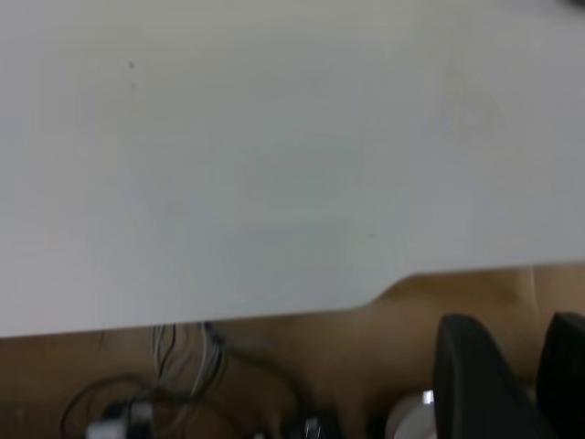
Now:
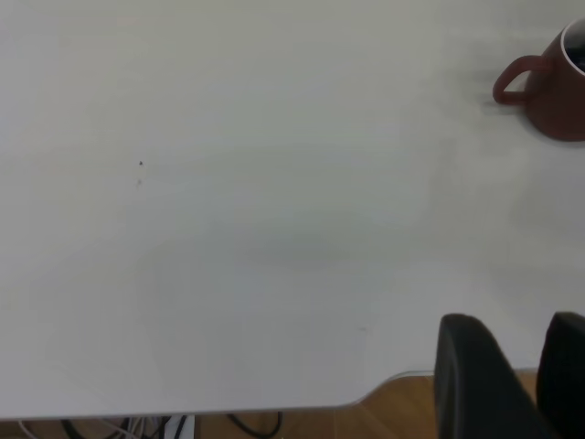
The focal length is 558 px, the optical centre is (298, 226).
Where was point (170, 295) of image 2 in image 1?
[180, 209]
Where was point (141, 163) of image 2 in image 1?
[131, 64]
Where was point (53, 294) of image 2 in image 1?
[65, 214]
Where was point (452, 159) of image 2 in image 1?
[465, 40]
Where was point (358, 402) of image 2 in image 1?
[368, 302]
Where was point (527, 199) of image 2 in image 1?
[545, 84]
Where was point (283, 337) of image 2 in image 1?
[294, 245]
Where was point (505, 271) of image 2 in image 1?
[515, 165]
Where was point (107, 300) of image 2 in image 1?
[118, 217]
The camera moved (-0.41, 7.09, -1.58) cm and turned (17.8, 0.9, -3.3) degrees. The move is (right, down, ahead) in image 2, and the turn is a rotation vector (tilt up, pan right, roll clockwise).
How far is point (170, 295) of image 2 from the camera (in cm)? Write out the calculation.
Same point in image 1: (180, 209)
Lens distortion: small
Without the rotation = (180, 209) rotated by (-17.8, -0.9, 3.3) degrees = (162, 379)
Disparity in y = 379 − 295 = 84 px
Pixels from centre = 379 − 226 = 153 px
Depth = (focal length × move down − pixels from centre × move ahead) ÷ disparity = (558 × 7.09 − 153 × (-1.58)) ÷ 84 = (3956.22 − (-241.74)) ÷ 84 = 4197.96 ÷ 84 = 50.0 cm
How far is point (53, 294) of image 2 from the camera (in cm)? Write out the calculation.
Same point in image 1: (65, 214)
Lens distortion: small
Without the rotation = (65, 214) rotated by (-17.8, -0.9, 3.3) degrees = (41, 378)
Disparity in y = 378 − 294 = 84 px
Pixels from centre = 378 − 226 = 152 px
Depth = (focal length × move down − pixels from centre × move ahead) ÷ disparity = (558 × 7.09 − 152 × (-1.58)) ÷ 84 = (3956.22 − (-240.16)) ÷ 84 = 4196.38 ÷ 84 = 50.0 cm
